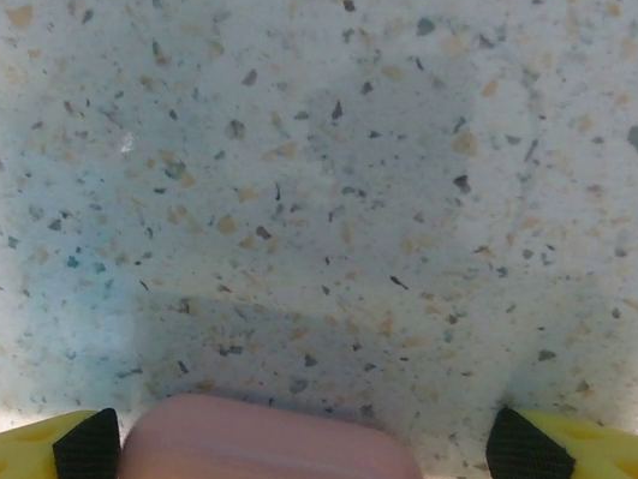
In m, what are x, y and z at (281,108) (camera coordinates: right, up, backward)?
(-0.007, 0.023, -0.084)

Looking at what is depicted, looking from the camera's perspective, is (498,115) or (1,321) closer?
(498,115)

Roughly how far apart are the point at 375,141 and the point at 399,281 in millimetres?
26

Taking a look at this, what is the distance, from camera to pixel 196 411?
0.280 ft

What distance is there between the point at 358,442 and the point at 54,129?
0.272 feet

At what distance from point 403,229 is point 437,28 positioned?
0.110ft

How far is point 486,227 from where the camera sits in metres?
0.084

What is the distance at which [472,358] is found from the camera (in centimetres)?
8.9

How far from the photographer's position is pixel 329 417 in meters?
0.095

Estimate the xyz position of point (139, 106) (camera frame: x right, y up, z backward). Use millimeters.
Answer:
(-33, 25, -87)

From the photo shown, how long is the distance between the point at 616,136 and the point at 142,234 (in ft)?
0.282

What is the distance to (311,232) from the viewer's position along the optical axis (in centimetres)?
8.8

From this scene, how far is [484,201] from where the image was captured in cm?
8.3

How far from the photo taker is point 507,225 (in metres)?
0.083

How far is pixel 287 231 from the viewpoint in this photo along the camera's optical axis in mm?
88

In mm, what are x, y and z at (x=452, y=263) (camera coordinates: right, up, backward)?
(24, -4, -86)

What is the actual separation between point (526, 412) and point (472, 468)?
0.67 inches

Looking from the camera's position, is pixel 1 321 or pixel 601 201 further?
pixel 1 321

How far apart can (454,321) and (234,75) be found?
0.196ft

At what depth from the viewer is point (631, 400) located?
0.087 m
